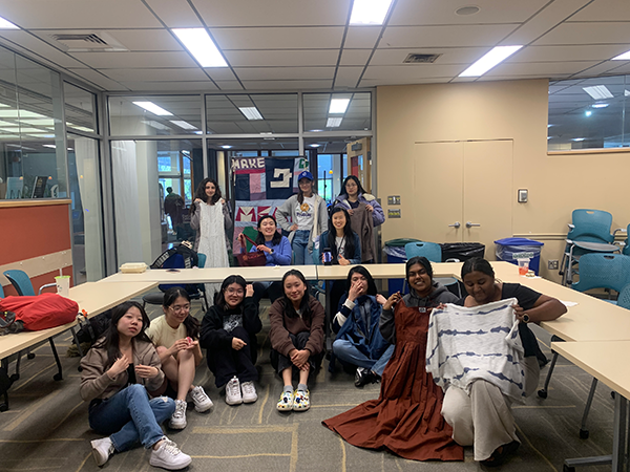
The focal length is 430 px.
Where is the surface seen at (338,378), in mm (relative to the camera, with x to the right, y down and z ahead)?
(183, 1101, 3312)

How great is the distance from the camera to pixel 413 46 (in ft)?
14.1

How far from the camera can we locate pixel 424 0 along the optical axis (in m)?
3.25

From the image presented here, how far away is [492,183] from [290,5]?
12.9 ft

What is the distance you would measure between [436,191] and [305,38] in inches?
118

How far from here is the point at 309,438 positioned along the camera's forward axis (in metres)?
2.47

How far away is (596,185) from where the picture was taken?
5.95 m

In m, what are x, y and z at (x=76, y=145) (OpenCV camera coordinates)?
(-3.07, -1.17, 5.51)

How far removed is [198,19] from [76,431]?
10.5ft

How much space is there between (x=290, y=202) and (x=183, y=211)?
2127 millimetres

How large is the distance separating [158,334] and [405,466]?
179cm

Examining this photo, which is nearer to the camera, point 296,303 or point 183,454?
point 183,454

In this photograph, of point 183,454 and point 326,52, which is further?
point 326,52

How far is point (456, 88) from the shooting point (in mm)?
5871

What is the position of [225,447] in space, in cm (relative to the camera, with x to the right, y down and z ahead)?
(-51, 120, 242)

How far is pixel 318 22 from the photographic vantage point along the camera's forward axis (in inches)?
144

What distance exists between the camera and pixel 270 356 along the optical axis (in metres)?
3.54

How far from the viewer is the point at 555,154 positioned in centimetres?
593

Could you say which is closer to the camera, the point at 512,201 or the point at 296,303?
the point at 296,303

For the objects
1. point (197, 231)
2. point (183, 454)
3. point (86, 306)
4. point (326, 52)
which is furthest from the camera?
point (197, 231)

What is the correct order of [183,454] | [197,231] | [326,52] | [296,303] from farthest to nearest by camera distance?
1. [197,231]
2. [326,52]
3. [296,303]
4. [183,454]

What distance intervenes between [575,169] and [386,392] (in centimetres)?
494

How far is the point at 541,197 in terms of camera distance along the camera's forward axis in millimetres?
6000
